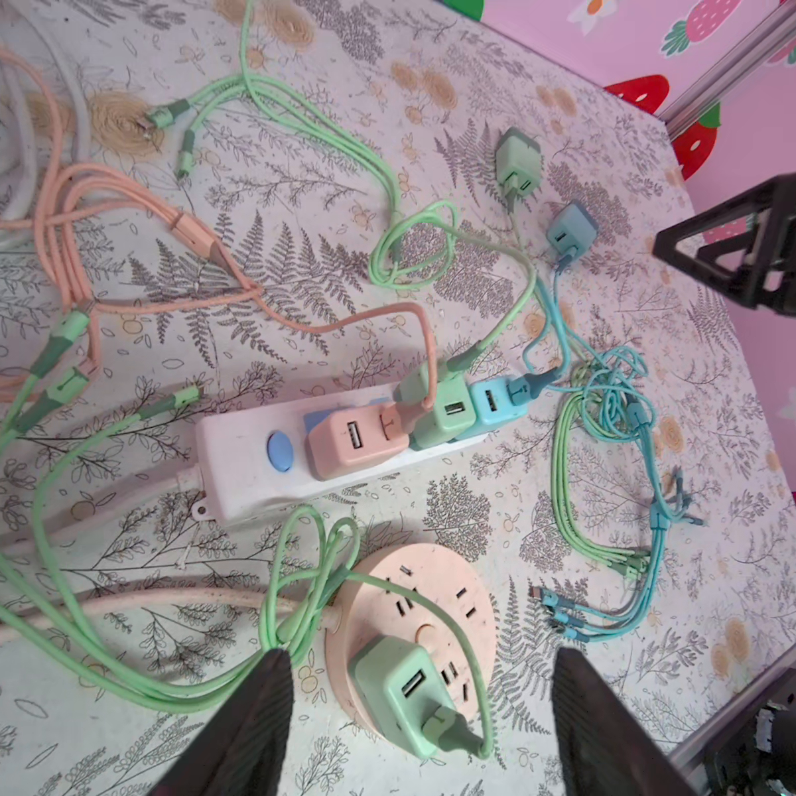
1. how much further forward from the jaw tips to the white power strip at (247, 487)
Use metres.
Along the tool axis, the white power strip at (247, 487) sits beyond the tool tip by 0.127m.
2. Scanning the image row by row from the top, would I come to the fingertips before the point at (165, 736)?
Yes.
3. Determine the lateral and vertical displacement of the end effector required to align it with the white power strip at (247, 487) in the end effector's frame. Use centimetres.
The sideways and vertical offset from the gripper's axis to the white power strip at (247, 487) is 8.8cm to the left and 4.3cm down.
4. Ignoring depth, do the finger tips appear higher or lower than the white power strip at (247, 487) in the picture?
The finger tips are lower in the picture.
